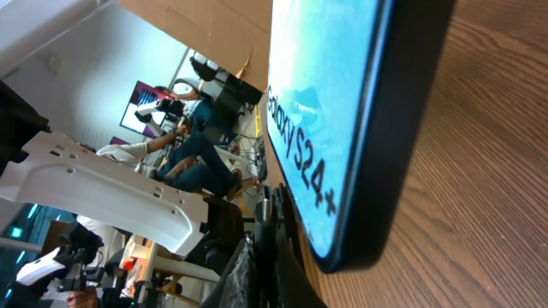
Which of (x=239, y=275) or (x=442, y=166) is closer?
(x=239, y=275)

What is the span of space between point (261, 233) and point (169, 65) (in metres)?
4.038

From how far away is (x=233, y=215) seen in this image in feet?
1.216

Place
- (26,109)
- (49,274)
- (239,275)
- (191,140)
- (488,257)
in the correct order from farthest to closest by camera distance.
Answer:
(191,140) → (49,274) → (26,109) → (488,257) → (239,275)

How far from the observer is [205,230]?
322mm

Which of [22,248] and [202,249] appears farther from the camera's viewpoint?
[22,248]

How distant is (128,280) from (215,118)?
242.4cm

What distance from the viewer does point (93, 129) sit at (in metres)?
3.666

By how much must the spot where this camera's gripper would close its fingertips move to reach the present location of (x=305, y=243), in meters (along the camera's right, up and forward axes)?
(0.051, -0.103, 0.329)

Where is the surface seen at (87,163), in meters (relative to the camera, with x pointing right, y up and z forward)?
(-0.189, -0.011, 0.283)

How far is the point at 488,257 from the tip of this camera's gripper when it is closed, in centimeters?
22.2

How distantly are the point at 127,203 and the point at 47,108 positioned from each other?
4248 mm

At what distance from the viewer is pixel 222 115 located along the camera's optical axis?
3629 mm

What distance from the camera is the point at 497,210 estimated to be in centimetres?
23.0

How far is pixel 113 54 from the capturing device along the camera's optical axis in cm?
353.4

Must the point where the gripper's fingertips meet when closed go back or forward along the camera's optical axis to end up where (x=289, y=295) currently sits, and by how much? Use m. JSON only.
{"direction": "back", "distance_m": 0.037}

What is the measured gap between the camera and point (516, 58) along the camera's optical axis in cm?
26.7

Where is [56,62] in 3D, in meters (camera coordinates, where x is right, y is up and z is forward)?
(-2.682, 1.132, 3.421)

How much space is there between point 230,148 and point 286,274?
3.614 metres

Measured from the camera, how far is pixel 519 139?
237 mm

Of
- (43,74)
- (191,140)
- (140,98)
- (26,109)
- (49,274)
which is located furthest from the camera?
(43,74)

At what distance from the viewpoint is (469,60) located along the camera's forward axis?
30.9 centimetres

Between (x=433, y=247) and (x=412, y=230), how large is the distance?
0.028 meters

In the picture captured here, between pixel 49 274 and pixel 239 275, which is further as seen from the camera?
pixel 49 274

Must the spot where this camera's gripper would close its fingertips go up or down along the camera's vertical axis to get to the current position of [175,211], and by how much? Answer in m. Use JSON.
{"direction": "down", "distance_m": 0.033}

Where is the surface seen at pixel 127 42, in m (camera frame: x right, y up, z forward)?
(-1.852, 1.418, 3.533)

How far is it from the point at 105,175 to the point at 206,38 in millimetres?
553
